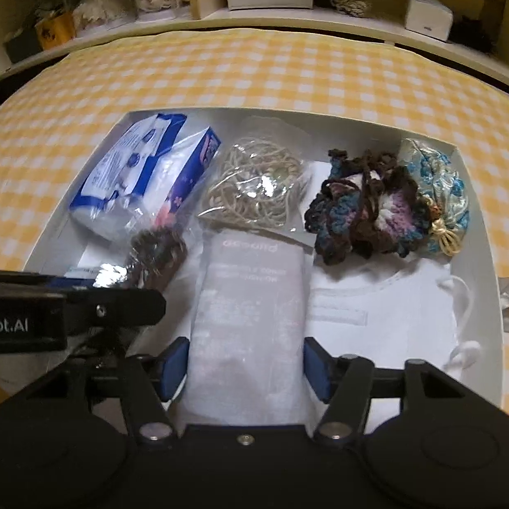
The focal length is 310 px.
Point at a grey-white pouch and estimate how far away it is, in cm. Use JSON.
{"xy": [247, 310], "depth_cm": 13.9}
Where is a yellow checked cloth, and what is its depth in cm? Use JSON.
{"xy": [282, 72], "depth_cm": 34.9}
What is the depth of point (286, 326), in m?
0.136
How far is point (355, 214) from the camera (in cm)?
18.8
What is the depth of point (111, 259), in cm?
22.9
